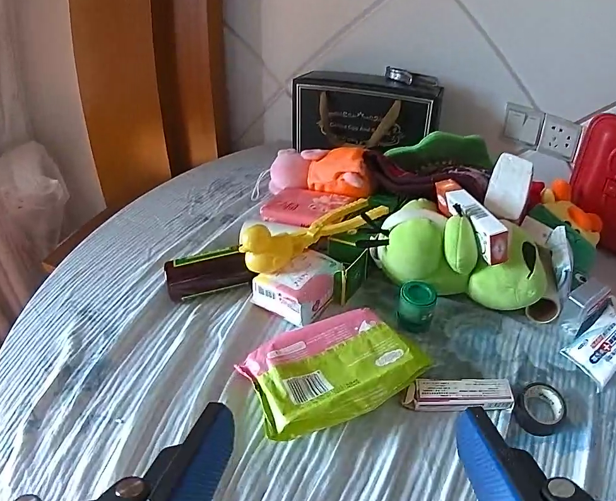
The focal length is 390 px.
What's the z-distance of the surface at (610, 218) from the camera? Tell me briefly. Answer: Depth: 51.4cm.
What's the z-distance of the surface at (225, 362) from the camera? Tell me briefly. Answer: Depth: 37.9cm.
What's the z-distance of the surface at (341, 487) from the camera? Tell me briefly. Answer: Depth: 27.3cm.
What's the z-distance of the surface at (224, 309) from the camera? Tell me briefly. Answer: Depth: 44.8cm.
What's the z-distance of the surface at (488, 139) from the camera? Tell me briefly. Answer: Depth: 72.3cm.
